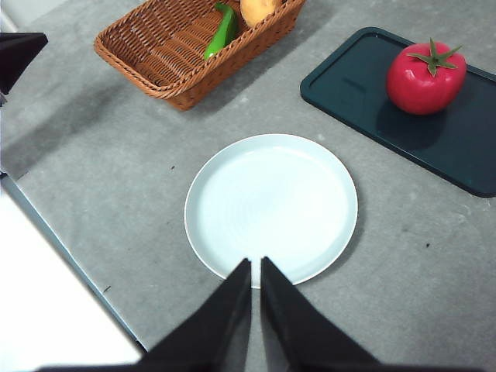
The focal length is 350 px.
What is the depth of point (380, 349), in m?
0.30
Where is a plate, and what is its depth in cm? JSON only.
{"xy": [271, 208], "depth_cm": 38.6}
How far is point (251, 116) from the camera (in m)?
0.46
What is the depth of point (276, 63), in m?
0.51
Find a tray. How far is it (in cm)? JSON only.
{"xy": [465, 147], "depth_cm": 38.6}
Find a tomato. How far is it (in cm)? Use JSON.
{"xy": [426, 77], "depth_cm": 36.9}
